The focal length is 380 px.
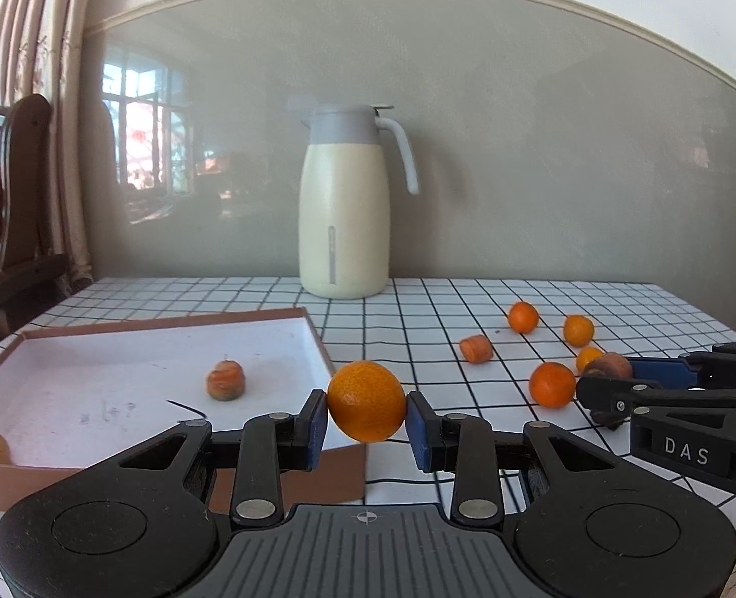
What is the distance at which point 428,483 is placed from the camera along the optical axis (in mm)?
223

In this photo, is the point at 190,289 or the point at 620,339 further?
the point at 190,289

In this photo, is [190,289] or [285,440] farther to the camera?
[190,289]

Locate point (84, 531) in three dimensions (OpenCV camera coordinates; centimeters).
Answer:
(-4.9, 4.0, 4.2)

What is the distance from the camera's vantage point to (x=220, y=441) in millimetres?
90

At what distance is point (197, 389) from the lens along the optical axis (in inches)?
12.24

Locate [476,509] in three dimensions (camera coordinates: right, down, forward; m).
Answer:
(0.020, 0.039, 0.060)

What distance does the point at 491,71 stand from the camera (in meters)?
0.560

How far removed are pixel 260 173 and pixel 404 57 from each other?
324 millimetres

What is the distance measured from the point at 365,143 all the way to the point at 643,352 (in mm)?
456

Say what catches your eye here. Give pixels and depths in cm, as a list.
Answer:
- white floor (114, 395): 28.6 cm
- black-and-white checked tablecloth (418, 313): 49.8 cm

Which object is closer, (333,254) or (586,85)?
(333,254)

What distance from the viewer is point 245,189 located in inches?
24.83

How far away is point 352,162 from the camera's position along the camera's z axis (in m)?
0.487

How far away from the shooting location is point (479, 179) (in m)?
0.625

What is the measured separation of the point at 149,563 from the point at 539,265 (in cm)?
73.5

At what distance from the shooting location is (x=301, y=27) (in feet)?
1.759

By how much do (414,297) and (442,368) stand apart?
20.1cm
